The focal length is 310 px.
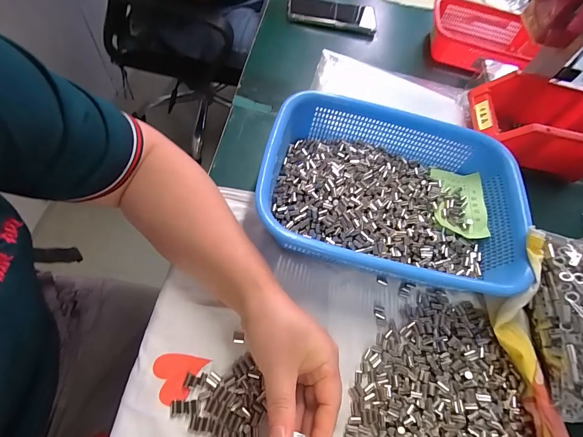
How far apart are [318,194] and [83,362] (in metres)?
0.367

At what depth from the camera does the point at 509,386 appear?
298 millimetres

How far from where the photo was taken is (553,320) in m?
0.290

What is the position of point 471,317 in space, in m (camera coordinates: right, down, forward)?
(0.198, 0.109, 0.346)

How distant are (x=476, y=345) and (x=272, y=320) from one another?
8.72 inches

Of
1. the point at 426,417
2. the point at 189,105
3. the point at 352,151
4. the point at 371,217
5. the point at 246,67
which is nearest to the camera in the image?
the point at 426,417

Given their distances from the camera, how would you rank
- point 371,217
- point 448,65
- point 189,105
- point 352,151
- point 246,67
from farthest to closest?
point 189,105
point 448,65
point 246,67
point 352,151
point 371,217

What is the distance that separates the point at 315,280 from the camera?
1.124 ft

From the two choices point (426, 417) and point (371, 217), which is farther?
point (371, 217)

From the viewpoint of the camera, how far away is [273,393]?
0.229 metres

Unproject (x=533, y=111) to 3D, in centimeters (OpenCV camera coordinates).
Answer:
(37.4, -16.5, 48.5)

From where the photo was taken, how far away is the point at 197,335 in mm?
299

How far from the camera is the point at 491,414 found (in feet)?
0.923

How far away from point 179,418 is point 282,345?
117mm

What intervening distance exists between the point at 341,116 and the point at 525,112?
31.9 cm

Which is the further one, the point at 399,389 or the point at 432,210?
the point at 432,210

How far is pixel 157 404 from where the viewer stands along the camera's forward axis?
0.870 ft

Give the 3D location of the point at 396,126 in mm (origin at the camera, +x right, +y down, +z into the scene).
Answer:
(131, -114, 391)

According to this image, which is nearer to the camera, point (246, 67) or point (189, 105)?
point (246, 67)

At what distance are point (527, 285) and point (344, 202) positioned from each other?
19.0 centimetres

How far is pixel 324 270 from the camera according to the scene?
349 mm

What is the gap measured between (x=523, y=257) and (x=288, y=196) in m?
0.248

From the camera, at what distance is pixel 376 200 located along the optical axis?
1.187 feet
